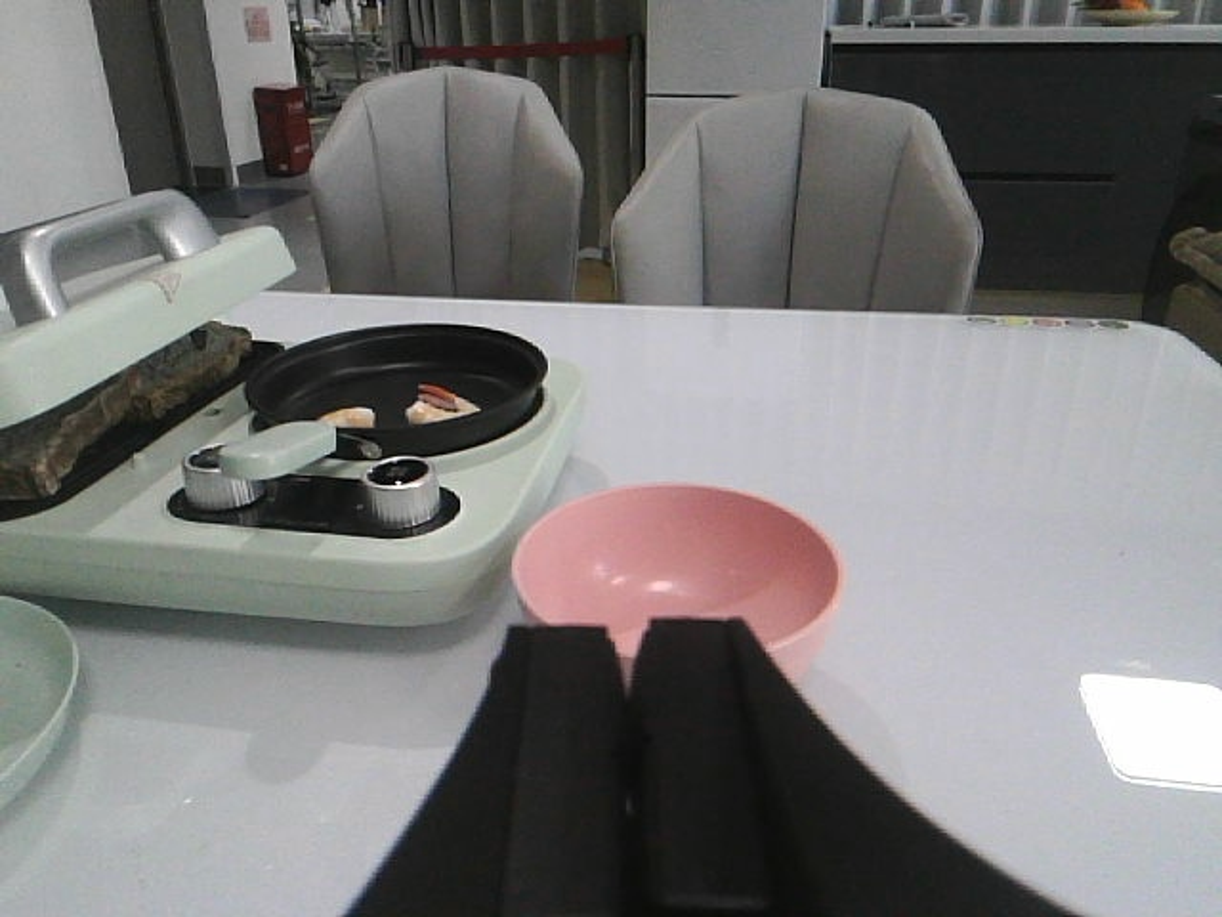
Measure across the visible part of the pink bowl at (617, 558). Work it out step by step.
Actual span ≈ 13.1 cm
Edge pixels: (512, 568), (840, 587)
Span in pixels = sqrt((840 - 512)^2 + (587 - 568)^2) = 329 px
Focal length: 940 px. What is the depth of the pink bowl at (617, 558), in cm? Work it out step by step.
Distance = focal length * actual span / span in pixels = 940 * 13.1 / 329 = 37.4 cm
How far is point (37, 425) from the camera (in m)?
0.438
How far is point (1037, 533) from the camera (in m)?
0.511
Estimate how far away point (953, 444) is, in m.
0.617
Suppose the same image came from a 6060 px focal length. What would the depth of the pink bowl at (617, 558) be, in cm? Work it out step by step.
Distance = focal length * actual span / span in pixels = 6060 * 13.1 / 329 = 241.3 cm
